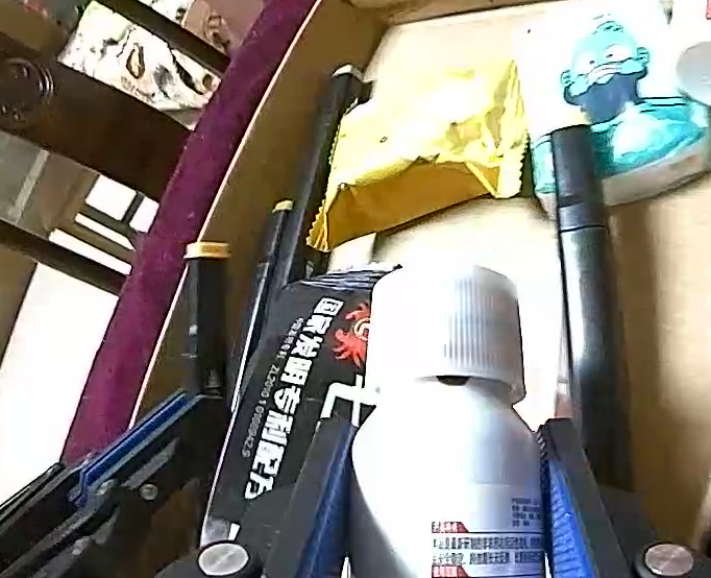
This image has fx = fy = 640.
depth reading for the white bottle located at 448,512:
9.4 centimetres
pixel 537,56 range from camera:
19.7 centimetres
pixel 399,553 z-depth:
9.6 centimetres
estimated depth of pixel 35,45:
264.7 centimetres
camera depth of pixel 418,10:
27.3 centimetres
